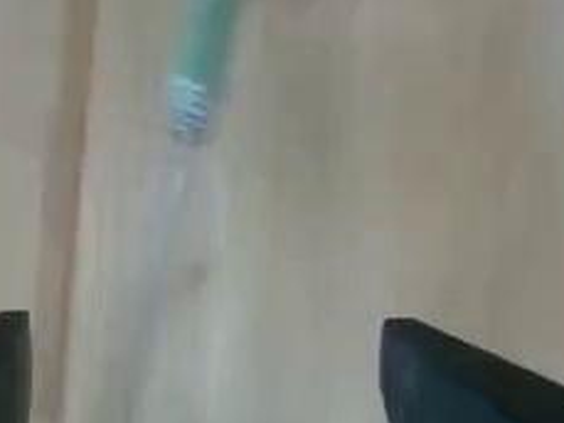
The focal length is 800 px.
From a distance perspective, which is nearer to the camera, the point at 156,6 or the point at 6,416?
the point at 6,416

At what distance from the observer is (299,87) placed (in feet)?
0.80

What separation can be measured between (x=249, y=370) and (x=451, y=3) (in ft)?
0.42

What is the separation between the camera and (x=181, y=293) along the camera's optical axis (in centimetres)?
21.8

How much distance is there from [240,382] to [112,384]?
0.03m

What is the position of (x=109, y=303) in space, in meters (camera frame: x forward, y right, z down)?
(0.215, -0.048, 0.025)

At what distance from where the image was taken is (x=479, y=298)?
8.82 inches

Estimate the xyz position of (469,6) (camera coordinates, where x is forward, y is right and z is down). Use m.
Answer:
(0.257, 0.055, -0.063)

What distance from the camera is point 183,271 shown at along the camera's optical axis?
220 mm

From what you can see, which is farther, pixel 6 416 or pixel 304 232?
pixel 304 232

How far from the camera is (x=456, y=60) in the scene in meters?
0.25

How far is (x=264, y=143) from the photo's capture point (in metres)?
0.24

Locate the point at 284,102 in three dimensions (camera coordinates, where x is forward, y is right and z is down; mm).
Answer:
(241, 0, -32)

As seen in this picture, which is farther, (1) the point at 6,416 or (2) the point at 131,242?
(2) the point at 131,242

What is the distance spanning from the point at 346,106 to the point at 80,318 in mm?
99

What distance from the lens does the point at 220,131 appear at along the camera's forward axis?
23.6 cm

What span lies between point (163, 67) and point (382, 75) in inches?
2.58

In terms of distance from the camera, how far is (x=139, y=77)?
0.789 feet

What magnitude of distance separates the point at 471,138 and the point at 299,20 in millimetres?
62

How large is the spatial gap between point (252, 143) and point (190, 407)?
77 millimetres

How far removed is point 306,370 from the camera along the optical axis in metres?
0.21
